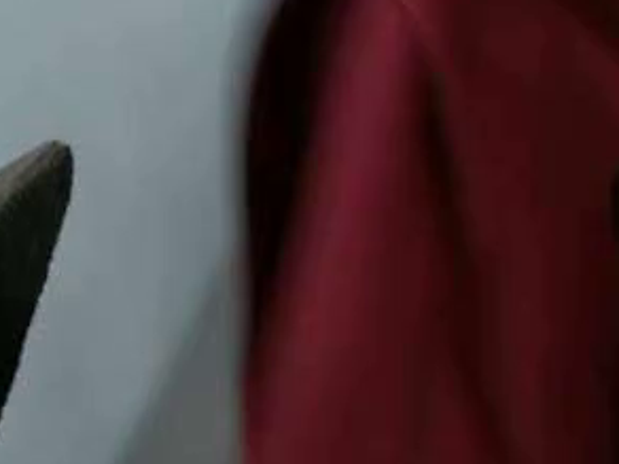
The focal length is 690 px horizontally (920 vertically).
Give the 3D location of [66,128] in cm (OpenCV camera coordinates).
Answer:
(-19.3, -6.2, 53.5)

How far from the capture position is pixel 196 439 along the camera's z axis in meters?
0.594

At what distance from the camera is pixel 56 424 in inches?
22.09

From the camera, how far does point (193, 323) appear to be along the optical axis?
67.2 centimetres

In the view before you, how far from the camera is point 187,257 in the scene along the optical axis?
2.263ft

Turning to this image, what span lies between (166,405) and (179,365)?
0.104 feet

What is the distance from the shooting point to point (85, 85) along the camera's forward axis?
1.796 feet

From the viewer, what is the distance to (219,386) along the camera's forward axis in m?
0.619

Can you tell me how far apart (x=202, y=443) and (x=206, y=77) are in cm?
26.8

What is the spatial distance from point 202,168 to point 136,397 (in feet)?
0.592

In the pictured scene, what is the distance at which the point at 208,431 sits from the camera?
595 mm

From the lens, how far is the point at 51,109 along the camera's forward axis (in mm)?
521

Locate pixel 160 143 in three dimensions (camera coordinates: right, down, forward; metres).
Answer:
(-0.140, -0.063, 0.633)

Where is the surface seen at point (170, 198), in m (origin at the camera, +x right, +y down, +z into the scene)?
(-0.134, -0.025, 0.657)

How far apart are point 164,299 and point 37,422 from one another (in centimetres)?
15.9

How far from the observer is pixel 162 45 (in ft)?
2.030
